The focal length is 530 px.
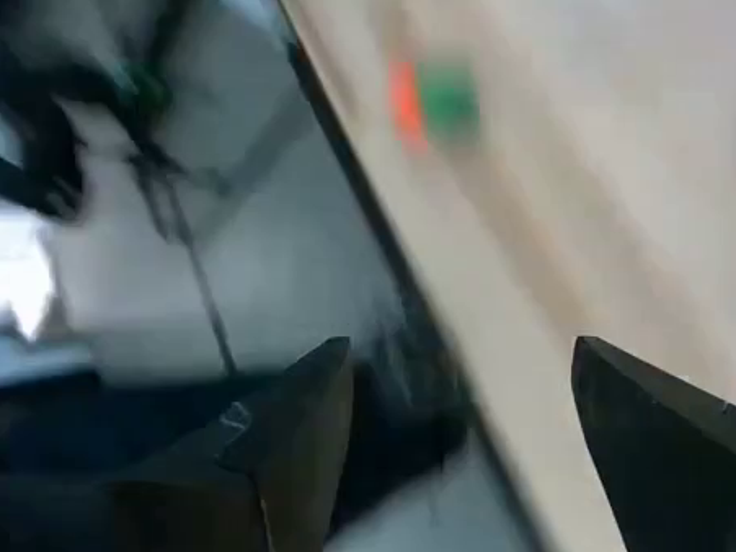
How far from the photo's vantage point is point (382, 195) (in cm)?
39.4

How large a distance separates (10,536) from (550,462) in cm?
31.0

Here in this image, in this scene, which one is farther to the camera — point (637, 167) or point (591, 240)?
point (591, 240)

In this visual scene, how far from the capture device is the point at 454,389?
13.23 inches

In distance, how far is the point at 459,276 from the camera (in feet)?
1.138

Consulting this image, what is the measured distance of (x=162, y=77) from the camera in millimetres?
661

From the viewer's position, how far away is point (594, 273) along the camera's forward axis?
279mm

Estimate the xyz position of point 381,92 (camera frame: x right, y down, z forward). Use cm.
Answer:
(1.1, -13.5, 39.2)

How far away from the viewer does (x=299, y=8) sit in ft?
1.503

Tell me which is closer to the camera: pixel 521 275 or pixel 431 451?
pixel 521 275

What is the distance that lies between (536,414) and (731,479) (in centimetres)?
26.6

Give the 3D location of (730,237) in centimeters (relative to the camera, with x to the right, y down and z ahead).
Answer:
(16.9, -1.8, 23.0)

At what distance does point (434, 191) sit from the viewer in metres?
0.359

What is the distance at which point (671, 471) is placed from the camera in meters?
0.069

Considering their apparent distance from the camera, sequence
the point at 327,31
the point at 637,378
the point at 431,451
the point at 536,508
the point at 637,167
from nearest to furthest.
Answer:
1. the point at 637,378
2. the point at 637,167
3. the point at 536,508
4. the point at 431,451
5. the point at 327,31

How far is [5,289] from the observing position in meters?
3.260

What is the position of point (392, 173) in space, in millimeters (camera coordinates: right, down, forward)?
(19, -74, 386)

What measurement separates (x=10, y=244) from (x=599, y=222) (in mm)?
3622

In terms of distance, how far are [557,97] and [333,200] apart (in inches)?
7.93

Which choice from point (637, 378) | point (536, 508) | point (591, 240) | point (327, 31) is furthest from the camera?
point (327, 31)

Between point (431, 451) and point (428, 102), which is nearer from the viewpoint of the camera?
point (428, 102)

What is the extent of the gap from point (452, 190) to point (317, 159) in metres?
0.147

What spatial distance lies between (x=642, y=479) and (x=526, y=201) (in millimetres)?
249
